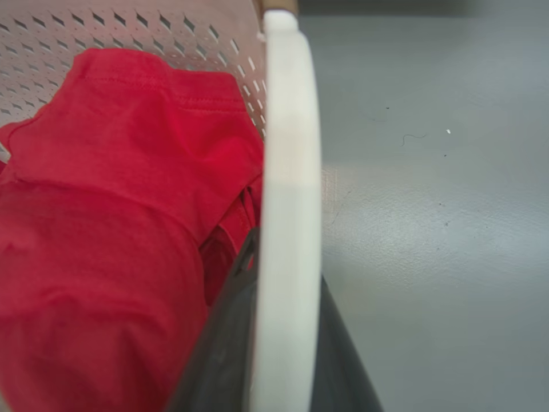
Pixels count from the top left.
Q1. Estimate, in the real 3D scene, the distance from the surface at x=381, y=152 to the surface at x=333, y=182. (in cm) No need to be exact.
A1. Roughly 4 centimetres.

Q2. Estimate, in the real 3D scene, the distance from the surface at x=355, y=187 to the surface at x=488, y=162. (in cm) No need to be exact.
A2. Roughly 10 centimetres.

Q3. Estimate, in the real 3D scene, the distance from the surface at x=386, y=347 to the surface at x=381, y=222. (in cm) No need to be exact.
A3. Roughly 10 centimetres.

